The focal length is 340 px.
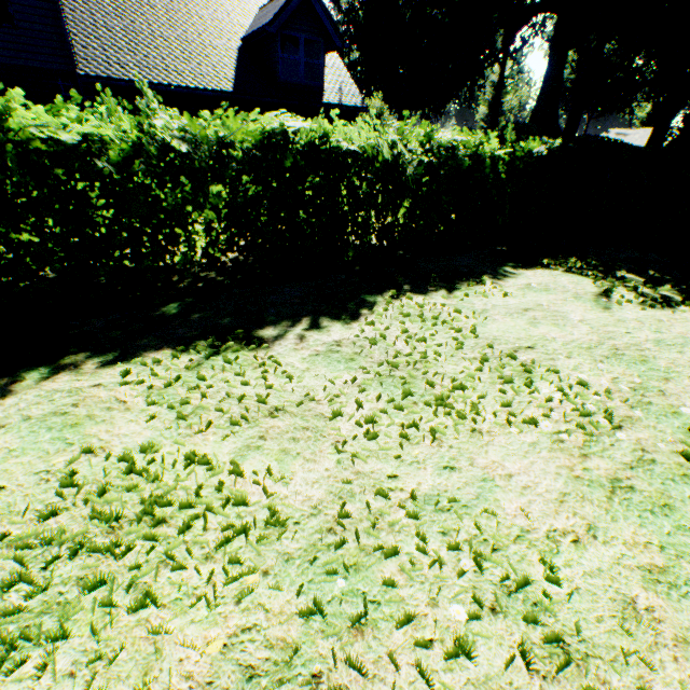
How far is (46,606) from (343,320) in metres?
3.61

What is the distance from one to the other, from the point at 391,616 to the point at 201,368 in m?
2.70

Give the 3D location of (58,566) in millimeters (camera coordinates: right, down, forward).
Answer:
(-1534, 1187, 1849)

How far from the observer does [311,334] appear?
427cm

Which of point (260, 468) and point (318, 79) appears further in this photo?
point (318, 79)

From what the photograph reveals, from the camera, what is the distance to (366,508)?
241cm

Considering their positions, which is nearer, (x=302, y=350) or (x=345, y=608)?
(x=345, y=608)

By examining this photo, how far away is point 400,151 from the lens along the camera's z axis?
6.86 meters

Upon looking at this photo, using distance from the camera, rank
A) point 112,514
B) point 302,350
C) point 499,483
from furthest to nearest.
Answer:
point 302,350 → point 499,483 → point 112,514

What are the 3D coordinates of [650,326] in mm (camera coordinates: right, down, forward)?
(4208, -260, 4750)

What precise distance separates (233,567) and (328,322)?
3.00 meters

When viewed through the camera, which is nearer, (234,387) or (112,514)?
(112,514)

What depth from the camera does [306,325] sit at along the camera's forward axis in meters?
4.46

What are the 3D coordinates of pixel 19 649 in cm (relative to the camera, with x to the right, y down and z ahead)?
(-142, 133, 151)

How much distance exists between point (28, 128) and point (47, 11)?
1063 cm

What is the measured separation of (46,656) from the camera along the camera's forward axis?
60.6 inches

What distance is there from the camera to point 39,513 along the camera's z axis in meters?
2.08

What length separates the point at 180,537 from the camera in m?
2.09

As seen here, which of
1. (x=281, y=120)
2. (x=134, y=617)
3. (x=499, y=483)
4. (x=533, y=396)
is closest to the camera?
(x=134, y=617)

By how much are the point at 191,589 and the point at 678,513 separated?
10.2 ft

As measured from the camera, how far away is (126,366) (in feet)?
11.3

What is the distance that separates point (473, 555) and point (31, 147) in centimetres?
584

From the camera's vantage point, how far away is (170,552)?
196 cm
